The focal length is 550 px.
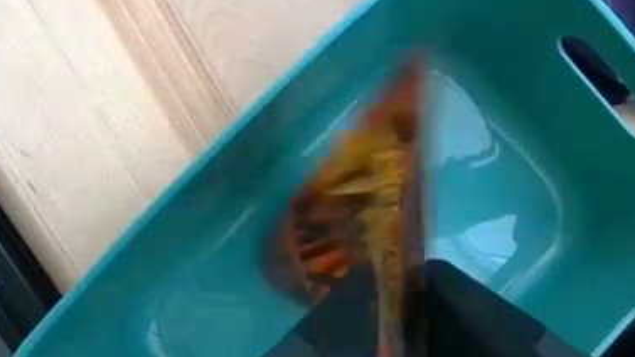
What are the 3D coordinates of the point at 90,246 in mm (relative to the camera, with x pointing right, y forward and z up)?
(-91, 226, -28)

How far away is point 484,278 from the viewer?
0.233m

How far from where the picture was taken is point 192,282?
8.88 inches

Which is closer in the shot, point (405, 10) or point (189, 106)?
point (405, 10)

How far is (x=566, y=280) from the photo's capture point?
22.4 centimetres

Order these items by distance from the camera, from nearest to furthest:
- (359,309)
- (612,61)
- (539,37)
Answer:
1. (359,309)
2. (612,61)
3. (539,37)

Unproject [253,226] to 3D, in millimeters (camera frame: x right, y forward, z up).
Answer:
(-26, 226, -20)

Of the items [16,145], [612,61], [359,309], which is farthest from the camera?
[16,145]

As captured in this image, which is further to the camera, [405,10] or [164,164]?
[164,164]

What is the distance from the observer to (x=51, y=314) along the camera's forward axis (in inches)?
5.75

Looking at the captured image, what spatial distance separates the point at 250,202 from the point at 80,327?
7.8 cm

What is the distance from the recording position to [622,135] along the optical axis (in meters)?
0.193

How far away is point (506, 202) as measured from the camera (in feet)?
0.763

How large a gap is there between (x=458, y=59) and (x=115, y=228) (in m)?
0.156

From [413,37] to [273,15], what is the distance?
0.058 metres

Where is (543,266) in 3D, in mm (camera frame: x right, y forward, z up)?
(100, 233, -39)

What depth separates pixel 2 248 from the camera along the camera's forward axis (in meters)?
0.221

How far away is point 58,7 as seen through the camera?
220 millimetres

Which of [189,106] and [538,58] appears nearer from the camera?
[538,58]

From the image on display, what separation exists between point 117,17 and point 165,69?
0.027 meters

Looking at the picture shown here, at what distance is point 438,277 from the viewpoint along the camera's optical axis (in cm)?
8.9

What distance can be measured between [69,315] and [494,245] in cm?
16.5

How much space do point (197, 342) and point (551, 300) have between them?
0.148 meters
